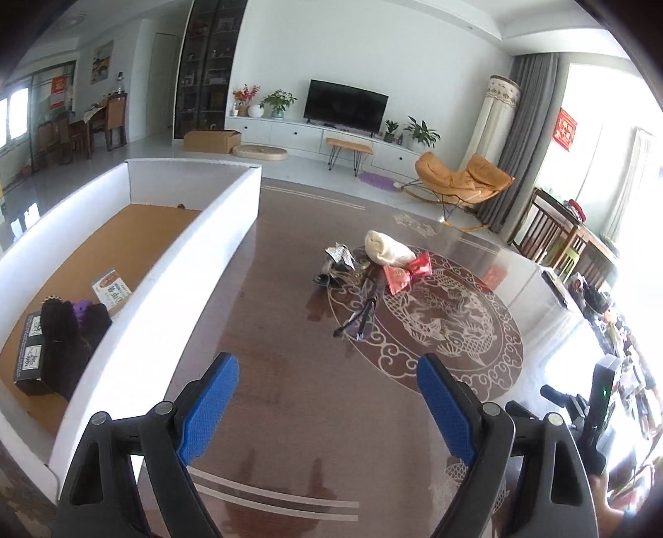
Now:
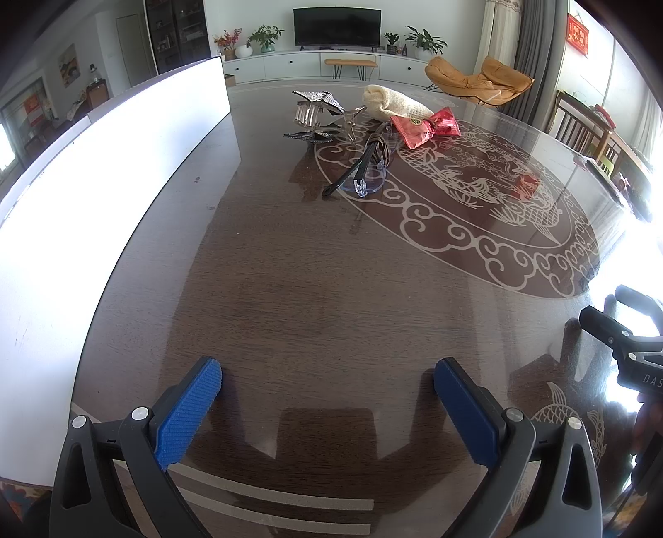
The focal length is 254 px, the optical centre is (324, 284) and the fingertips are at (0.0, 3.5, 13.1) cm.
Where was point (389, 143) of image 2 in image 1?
[378, 286]
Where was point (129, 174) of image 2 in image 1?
[198, 285]
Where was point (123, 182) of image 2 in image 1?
[194, 292]
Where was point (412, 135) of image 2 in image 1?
[395, 283]
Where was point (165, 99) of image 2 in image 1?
[225, 218]
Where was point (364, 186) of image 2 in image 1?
[362, 335]
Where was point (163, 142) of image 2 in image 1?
[218, 255]
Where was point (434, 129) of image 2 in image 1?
[412, 276]
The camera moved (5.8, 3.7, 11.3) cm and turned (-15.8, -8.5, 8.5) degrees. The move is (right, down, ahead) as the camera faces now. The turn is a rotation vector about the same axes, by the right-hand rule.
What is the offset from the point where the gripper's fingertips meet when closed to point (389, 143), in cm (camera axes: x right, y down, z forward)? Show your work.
Match in image 1: (378, 286)
Lens distortion: too large to triangulate
Estimated depth ≈ 23.3 cm
Right of the camera ≈ 6.9 cm
Down from the camera ≈ -15.0 cm
Offset = (right, down, depth) - fingertips = (6.9, -15.0, 23.3) - (0.0, 3.5, 13.1) = (6.9, -18.5, 10.2) cm
Between the fingers? no
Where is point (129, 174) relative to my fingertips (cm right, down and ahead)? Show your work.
Match in image 1: (198, 285)
Lens distortion: too large to triangulate
Estimated depth ≈ 14.9 cm
Right of the camera ≈ -16.1 cm
Down from the camera ≈ -9.1 cm
Offset = (right, down, depth) - fingertips = (-16.1, -9.1, 14.9) - (0.0, 3.5, 13.1) = (-16.1, -12.6, 1.8) cm
Between the fingers? no
